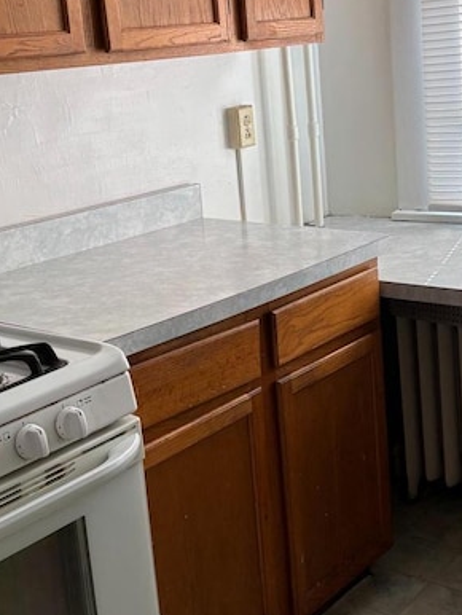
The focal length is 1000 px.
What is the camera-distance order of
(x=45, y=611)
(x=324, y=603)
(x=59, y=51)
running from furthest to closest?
(x=324, y=603) → (x=59, y=51) → (x=45, y=611)

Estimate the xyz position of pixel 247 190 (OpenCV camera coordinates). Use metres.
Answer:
(0.05, -0.35, 2.96)

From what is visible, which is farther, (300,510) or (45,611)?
(300,510)

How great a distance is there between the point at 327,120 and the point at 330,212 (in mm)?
309

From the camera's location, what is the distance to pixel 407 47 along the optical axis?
2.96 m

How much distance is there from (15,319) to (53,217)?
0.53 metres

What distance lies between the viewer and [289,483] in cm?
220

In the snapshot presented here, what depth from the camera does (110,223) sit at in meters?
2.52

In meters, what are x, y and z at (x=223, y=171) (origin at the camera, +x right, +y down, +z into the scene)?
(-0.02, -0.40, 2.88)

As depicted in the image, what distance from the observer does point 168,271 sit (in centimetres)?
219

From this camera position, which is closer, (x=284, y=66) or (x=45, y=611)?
(x=45, y=611)

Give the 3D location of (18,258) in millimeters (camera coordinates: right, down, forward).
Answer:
(-492, -114, 2311)

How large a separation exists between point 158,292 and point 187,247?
414mm

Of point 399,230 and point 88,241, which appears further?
point 399,230

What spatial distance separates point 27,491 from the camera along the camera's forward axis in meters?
1.49

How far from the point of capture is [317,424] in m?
2.27

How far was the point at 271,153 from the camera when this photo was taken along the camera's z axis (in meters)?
3.03

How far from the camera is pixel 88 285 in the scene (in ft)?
6.96

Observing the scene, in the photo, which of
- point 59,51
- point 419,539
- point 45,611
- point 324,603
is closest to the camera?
point 45,611

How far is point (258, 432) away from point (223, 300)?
1.09ft

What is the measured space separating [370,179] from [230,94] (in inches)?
22.8

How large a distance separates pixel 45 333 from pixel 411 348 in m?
1.40

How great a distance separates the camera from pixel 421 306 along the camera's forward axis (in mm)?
2557
